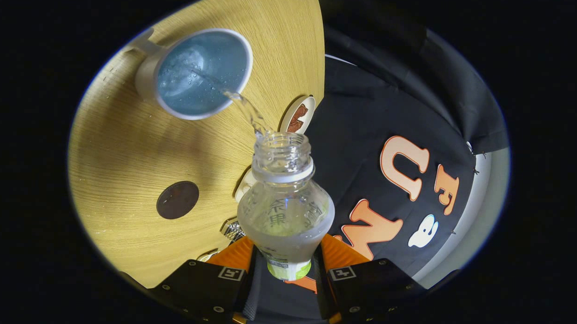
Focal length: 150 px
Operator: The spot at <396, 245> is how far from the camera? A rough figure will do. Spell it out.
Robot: Five hundred four millimetres.
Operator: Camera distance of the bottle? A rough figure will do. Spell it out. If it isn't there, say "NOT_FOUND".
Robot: Eighty millimetres.
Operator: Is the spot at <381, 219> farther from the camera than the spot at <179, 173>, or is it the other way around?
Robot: The spot at <381, 219>.
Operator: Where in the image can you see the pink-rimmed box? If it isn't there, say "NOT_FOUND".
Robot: NOT_FOUND
